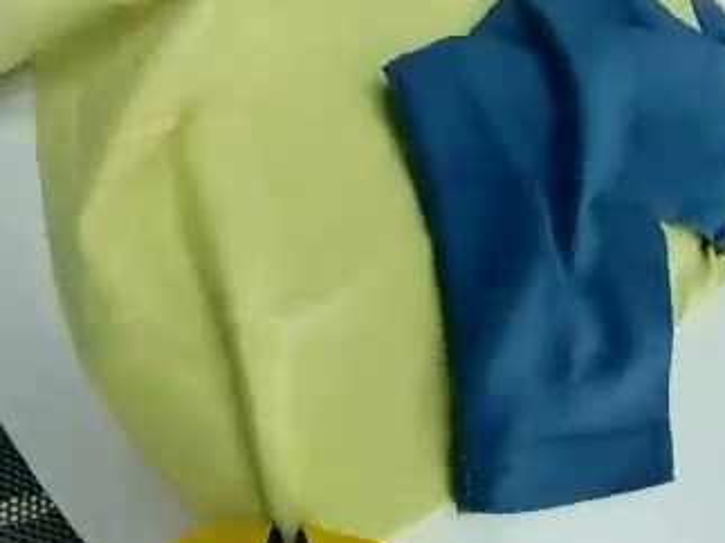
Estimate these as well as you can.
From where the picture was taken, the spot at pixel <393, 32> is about 15.7 cm away.
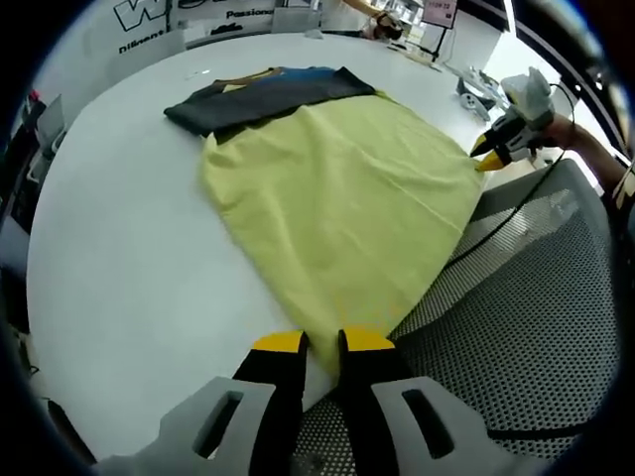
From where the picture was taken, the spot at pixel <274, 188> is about 16.8 cm away.
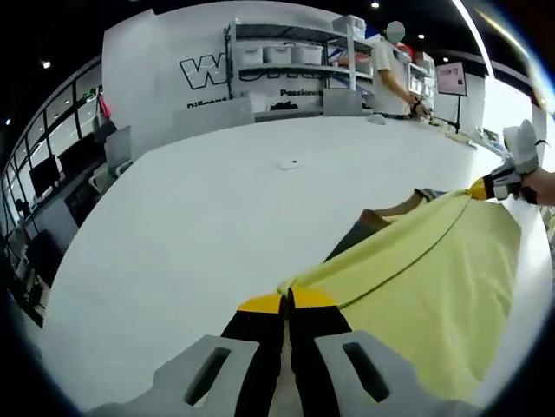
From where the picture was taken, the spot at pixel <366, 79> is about 230.8 cm away.
